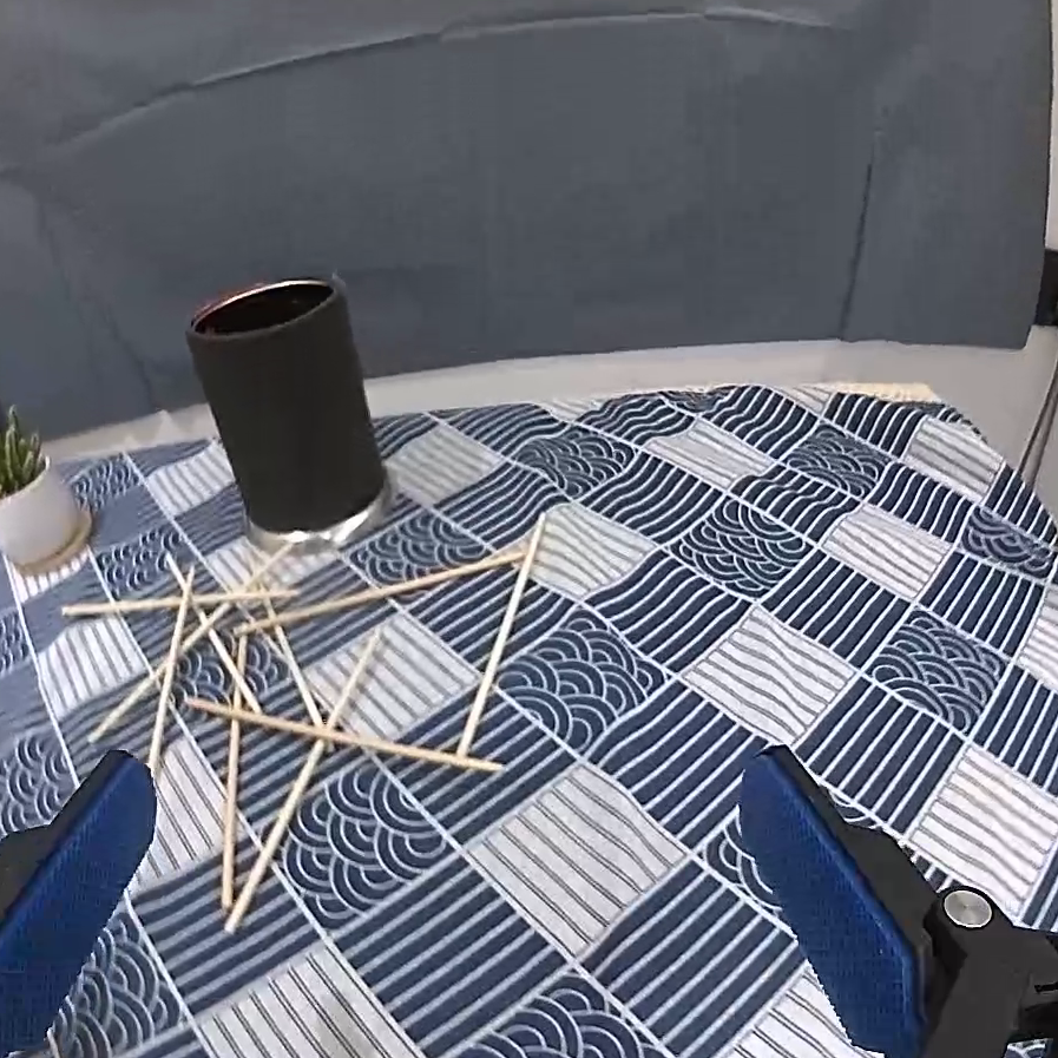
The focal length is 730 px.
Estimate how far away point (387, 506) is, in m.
0.52
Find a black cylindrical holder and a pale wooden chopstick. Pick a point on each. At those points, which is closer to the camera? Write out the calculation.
Black cylindrical holder: at (273, 350), depth ≈ 41.1 cm
Pale wooden chopstick: at (278, 829), depth ≈ 32.7 cm
Comparison: 32.7 < 41.1
Closer: pale wooden chopstick
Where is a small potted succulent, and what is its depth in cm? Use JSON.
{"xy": [30, 510], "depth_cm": 50.2}
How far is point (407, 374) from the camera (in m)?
0.67
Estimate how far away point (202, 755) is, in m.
0.37
